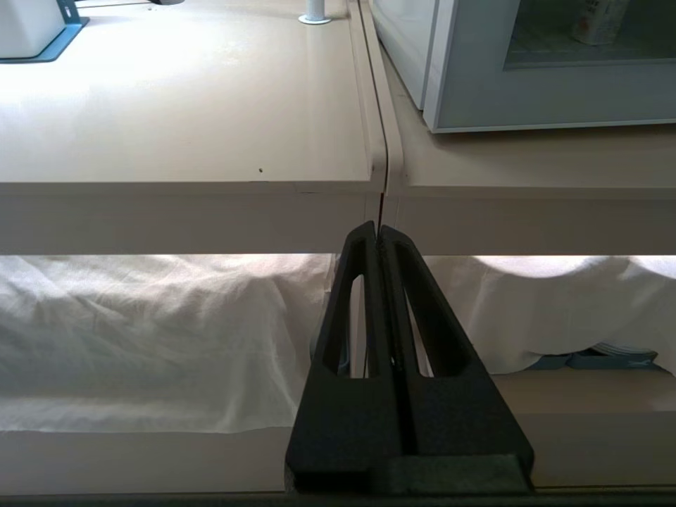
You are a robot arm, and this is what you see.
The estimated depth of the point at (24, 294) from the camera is 74.8 cm.
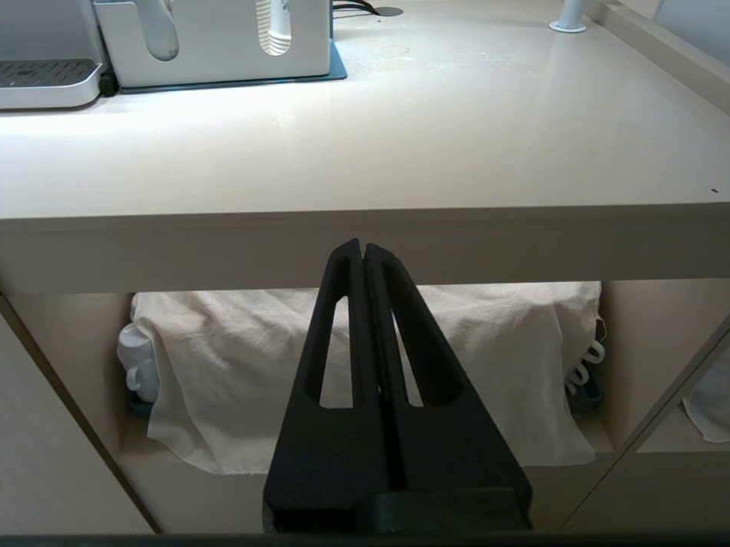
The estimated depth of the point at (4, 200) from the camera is 42.8 cm.
